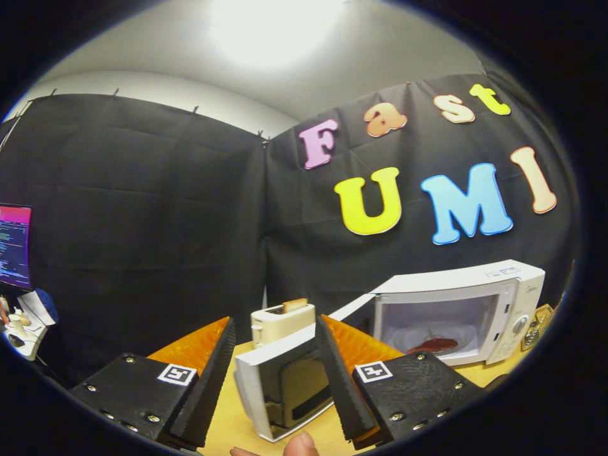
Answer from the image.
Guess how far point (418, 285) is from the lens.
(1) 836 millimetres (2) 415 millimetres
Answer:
2
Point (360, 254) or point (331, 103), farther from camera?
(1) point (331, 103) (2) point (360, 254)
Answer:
1
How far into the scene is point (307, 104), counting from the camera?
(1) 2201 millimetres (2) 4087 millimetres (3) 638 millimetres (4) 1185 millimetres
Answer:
1
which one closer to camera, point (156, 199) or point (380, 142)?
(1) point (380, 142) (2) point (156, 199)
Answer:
2
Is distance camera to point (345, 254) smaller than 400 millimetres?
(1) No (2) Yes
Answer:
1
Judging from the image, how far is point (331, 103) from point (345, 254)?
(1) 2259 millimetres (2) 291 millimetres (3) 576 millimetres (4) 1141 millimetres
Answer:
1
